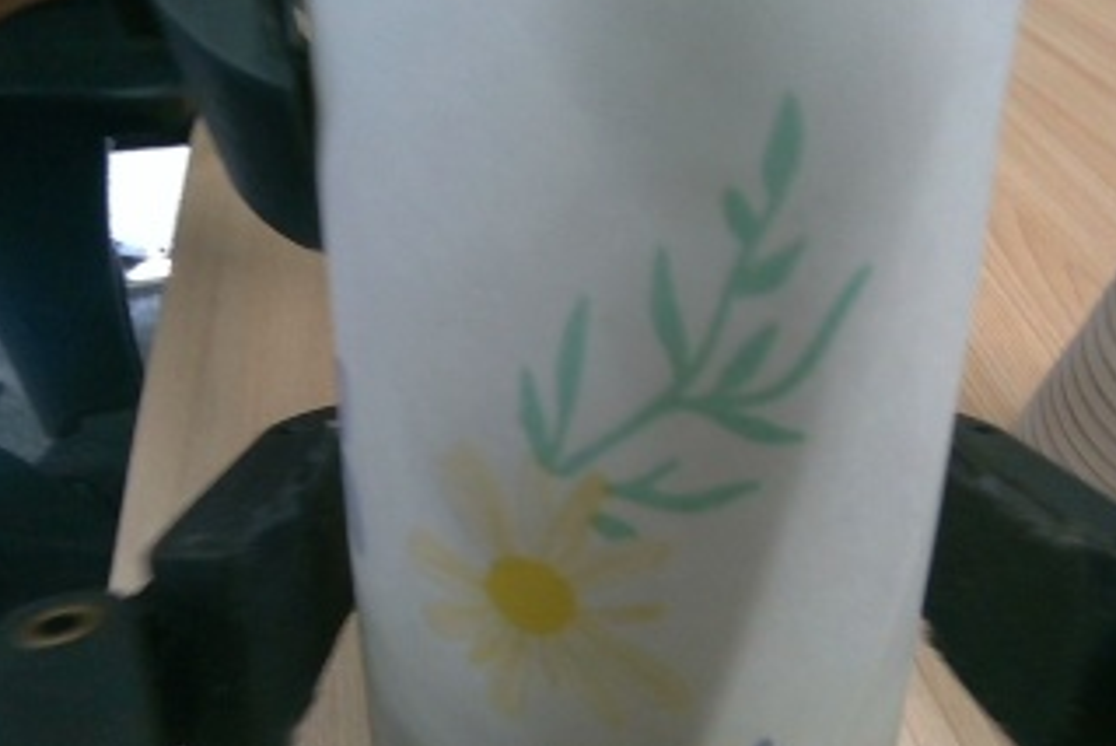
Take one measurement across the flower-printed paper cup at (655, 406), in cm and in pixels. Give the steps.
Actual size ≈ 5.2 cm
Endpoints: (344, 406), (953, 406)
Apparent size = 953 - 344 = 609 px
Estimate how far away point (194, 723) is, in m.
0.068
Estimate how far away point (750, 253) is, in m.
0.051
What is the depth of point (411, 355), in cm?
5.7
